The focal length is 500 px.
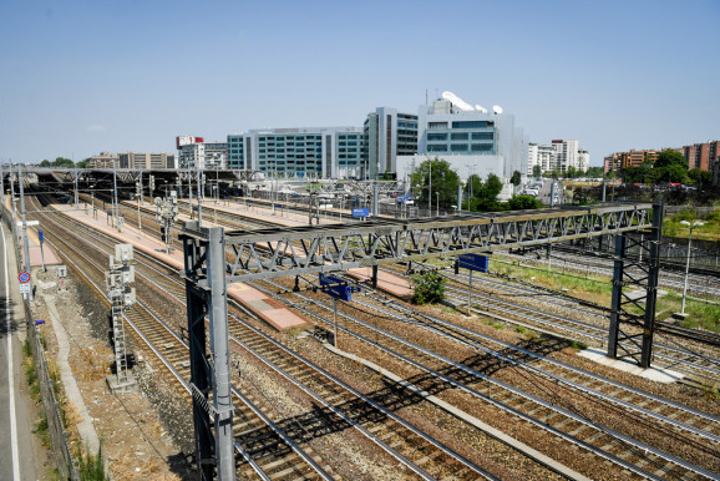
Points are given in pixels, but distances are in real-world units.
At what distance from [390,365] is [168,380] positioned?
7.92 meters

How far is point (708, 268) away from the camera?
37.4 m

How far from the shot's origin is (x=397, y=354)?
1948 cm

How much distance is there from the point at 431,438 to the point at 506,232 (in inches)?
263

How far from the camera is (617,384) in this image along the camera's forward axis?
17.3m

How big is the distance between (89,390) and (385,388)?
10.00 meters

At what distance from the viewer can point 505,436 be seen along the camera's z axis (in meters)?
13.8

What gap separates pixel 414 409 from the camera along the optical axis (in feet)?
50.5

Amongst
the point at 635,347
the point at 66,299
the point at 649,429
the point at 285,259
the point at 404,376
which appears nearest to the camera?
the point at 285,259

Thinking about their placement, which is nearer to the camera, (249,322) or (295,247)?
(249,322)

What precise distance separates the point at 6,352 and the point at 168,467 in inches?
477

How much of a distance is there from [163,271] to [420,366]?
23185 millimetres

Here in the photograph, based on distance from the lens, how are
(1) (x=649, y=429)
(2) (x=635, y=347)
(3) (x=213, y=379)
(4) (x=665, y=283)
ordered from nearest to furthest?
(3) (x=213, y=379), (1) (x=649, y=429), (2) (x=635, y=347), (4) (x=665, y=283)

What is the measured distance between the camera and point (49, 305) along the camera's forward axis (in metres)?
26.5

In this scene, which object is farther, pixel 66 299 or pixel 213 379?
pixel 66 299

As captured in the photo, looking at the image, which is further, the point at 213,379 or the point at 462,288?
the point at 462,288

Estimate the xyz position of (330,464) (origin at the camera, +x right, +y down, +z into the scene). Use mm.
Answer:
(-743, 5671, 12651)

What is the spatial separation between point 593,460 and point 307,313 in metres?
15.0

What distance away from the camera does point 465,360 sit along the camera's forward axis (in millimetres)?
18971

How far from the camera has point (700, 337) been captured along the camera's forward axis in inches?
880

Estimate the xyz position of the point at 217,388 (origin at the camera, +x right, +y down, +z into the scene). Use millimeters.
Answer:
(-2803, 2901, 9788)

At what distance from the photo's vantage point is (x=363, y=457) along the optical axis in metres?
12.9

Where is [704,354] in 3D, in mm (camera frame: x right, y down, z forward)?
(14116, 4673, 20466)
